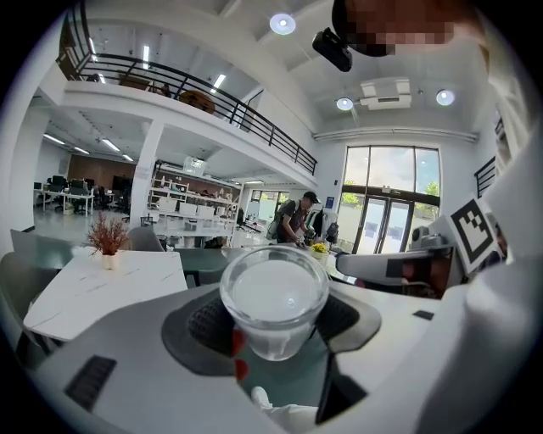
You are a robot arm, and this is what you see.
Estimate depth: pixel <265, 97>. A rough figure will do.
3.1 metres.
Estimate depth: pixel <231, 125>. A rough figure will do.
2.3 metres.
Estimate depth: pixel <367, 141>. A rough figure will do.
3.6 metres.
